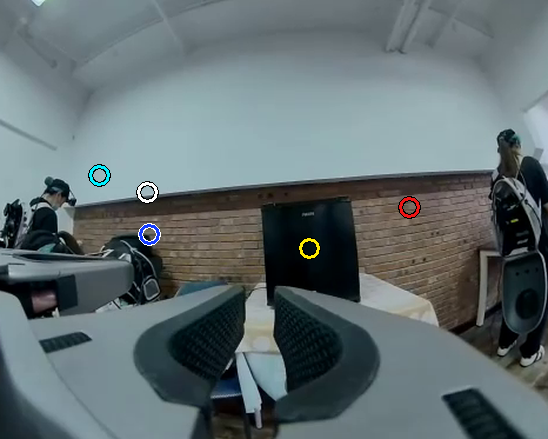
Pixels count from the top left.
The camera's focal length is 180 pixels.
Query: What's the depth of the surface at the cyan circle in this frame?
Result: 4.2 ft
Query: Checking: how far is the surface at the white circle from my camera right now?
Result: 4.1 ft
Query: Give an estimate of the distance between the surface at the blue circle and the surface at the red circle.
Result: 7.1 ft
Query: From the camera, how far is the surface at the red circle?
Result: 4.1 ft
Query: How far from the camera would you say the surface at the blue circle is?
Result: 4.4 ft
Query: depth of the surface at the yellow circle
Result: 2.6 ft
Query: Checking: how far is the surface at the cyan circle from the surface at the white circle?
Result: 2.5 ft
